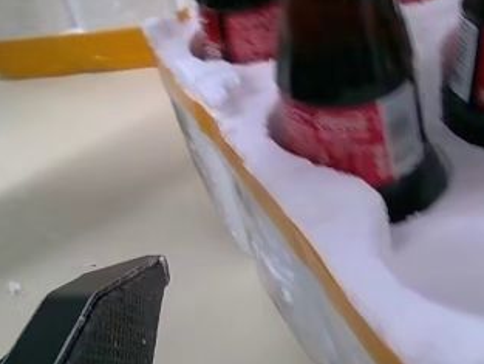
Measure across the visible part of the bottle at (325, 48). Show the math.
Real size ≈ 4.3 cm
Edge pixels: (277, 61), (405, 29)
Apparent size = √((405 - 277)² + (61 - 29)²) = 132 px
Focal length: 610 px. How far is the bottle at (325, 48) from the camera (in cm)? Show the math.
Distance from the camera = focal length × real size / apparent size = 610 × 4.3 / 132 = 19.9 cm
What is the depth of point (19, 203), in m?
0.385
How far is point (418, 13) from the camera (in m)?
0.273
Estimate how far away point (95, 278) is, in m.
0.086
